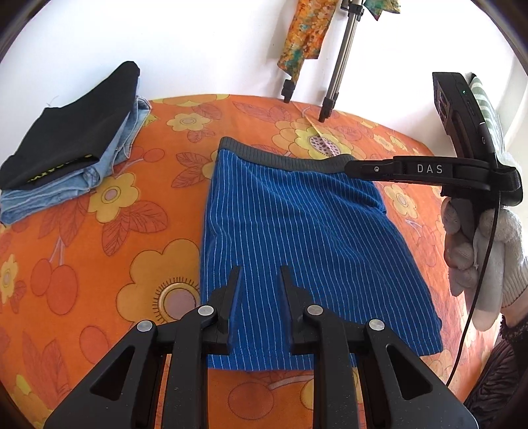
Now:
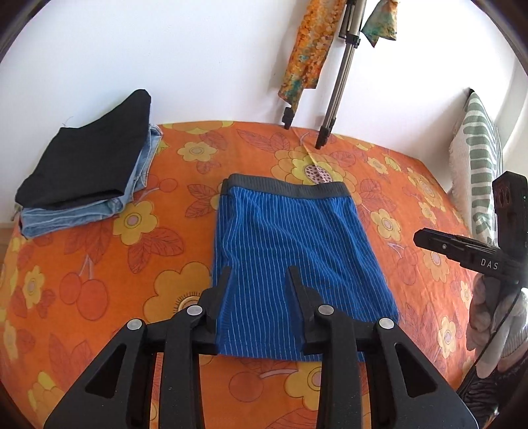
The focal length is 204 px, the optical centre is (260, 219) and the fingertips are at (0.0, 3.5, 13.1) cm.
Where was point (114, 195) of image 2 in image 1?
[89, 163]
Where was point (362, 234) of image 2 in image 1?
[380, 207]
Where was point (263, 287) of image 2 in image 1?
[264, 268]
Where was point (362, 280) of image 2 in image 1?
[386, 258]
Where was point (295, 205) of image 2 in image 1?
[301, 175]
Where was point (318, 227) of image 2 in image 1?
[328, 200]
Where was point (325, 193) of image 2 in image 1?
[334, 166]
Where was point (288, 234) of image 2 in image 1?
[294, 206]
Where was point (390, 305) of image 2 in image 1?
[418, 287]
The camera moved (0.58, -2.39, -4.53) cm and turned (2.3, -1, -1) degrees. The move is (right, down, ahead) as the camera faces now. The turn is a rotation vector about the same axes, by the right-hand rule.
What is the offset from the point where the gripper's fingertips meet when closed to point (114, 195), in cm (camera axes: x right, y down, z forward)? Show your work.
Match in image 1: (89, 163)
Lens distortion: too large to triangulate
Estimated depth ≈ 18.9 cm
Right of the camera ≈ -16.9 cm
Down from the camera ≈ -2.8 cm
From the fingertips = (right, down, depth) - fingertips = (-16.9, -2.8, 18.9) - (0.0, 3.5, 13.1) = (-16.9, -6.3, 5.8) cm
Between the fingers? no
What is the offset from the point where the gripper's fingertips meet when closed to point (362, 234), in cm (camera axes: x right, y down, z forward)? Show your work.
Match in image 1: (380, 207)
Lens distortion: too large to triangulate
Estimated depth ≈ 25.4 cm
Right of the camera ≈ 14.0 cm
Down from the camera ≈ 2.0 cm
From the fingertips = (right, down, depth) - fingertips = (14.0, 2.0, 25.4) - (0.0, 3.5, 13.1) = (14.0, -1.5, 12.3) cm
Between the fingers? no
